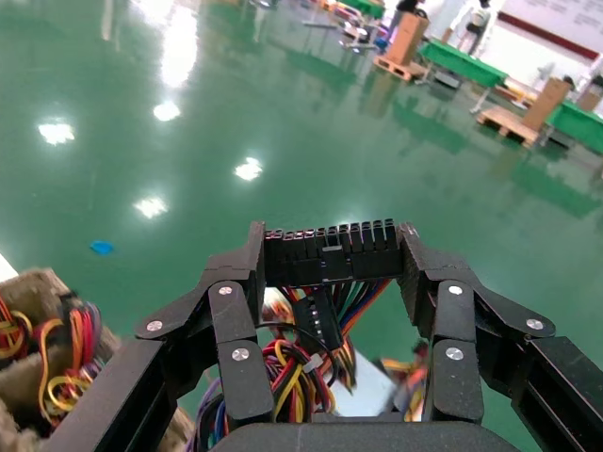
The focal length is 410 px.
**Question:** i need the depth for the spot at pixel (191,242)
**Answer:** 2013 millimeters or so.

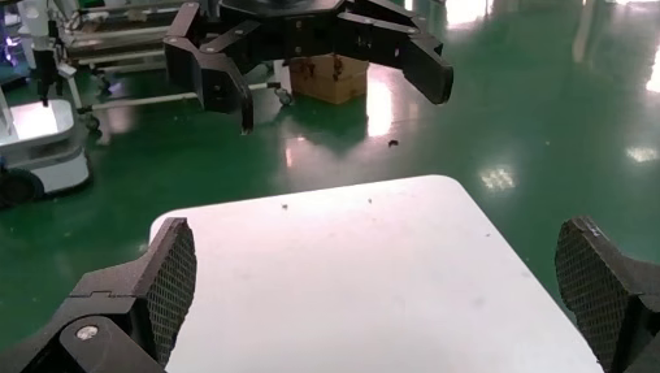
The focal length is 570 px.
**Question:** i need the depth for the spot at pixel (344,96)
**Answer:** 3251 millimeters or so.

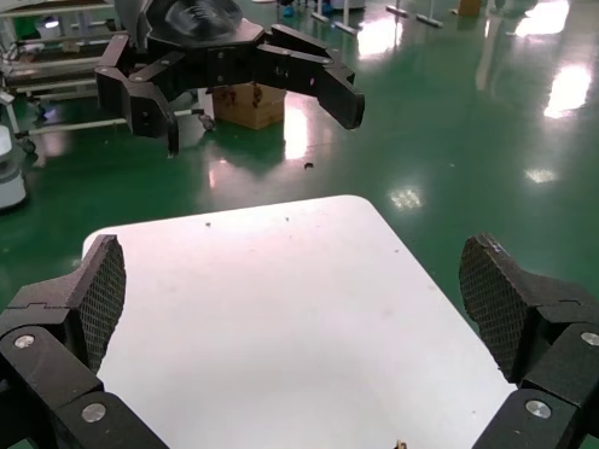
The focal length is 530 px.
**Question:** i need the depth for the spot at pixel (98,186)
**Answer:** 2701 millimeters or so.

